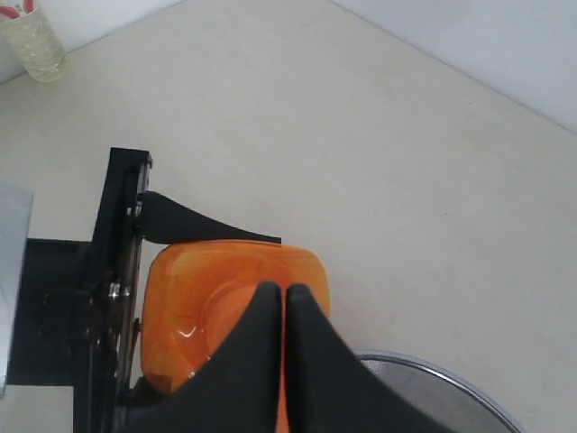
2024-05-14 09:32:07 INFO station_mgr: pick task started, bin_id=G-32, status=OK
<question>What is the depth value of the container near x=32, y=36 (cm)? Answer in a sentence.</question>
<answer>The depth is 62.3 cm.</answer>
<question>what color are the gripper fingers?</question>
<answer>black</answer>
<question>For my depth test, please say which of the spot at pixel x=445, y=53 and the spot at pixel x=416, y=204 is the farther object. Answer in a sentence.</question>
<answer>The spot at pixel x=445, y=53 is deeper.</answer>
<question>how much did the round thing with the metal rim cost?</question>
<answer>Can't tell its price from the photo.</answer>
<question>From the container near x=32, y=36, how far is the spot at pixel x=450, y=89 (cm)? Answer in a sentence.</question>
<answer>It's about 56.3 cm.</answer>
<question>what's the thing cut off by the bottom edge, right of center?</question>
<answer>a round object with a metallic rim</answer>
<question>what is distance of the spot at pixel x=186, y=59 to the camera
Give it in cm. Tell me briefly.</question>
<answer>Estimated at 64.0 cm.</answer>
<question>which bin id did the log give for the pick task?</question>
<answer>The log gives bin id G-32.</answer>
